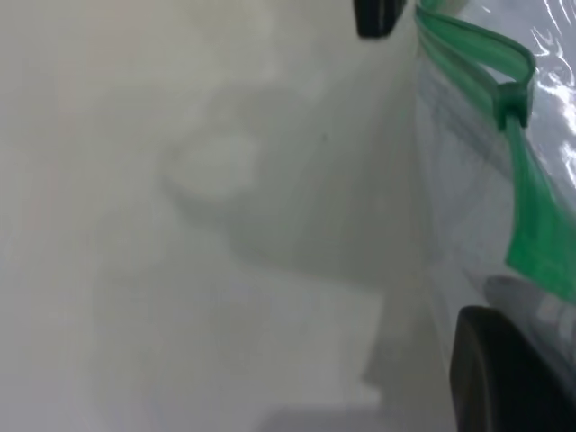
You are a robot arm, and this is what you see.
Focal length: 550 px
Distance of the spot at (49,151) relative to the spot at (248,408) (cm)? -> About 16.2 centimeters.
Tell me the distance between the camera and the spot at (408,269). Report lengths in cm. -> About 24.5 centimeters.
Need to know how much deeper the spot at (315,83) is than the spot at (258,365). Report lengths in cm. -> About 4.9 centimeters.
